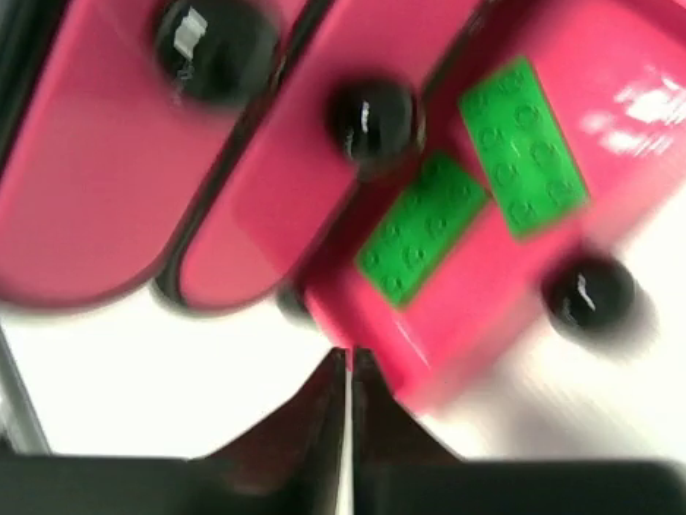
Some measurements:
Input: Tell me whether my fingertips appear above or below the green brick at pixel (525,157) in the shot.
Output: below
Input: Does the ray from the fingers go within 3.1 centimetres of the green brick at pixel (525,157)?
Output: no
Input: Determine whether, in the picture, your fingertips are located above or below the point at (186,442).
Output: above
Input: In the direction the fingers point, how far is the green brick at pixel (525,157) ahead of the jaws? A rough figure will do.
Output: 10 centimetres
